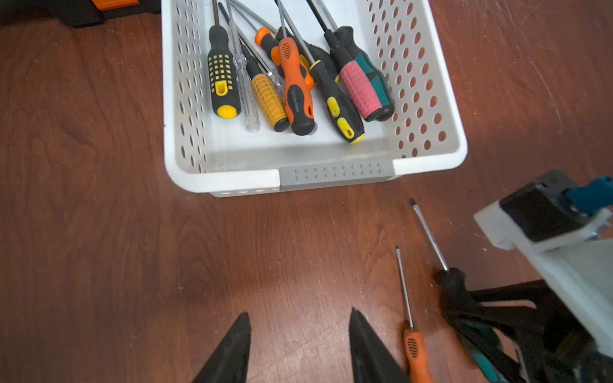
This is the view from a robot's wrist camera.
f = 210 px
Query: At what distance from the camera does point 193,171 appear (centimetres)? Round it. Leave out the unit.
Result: 15
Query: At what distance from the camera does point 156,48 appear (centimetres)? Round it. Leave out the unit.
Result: 23
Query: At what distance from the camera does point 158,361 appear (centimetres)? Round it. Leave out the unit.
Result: 17
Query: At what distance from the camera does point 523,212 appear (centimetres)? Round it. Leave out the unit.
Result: 12
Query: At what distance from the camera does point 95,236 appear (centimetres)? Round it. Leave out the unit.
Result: 18
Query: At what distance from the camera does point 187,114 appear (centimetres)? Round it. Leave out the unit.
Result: 16
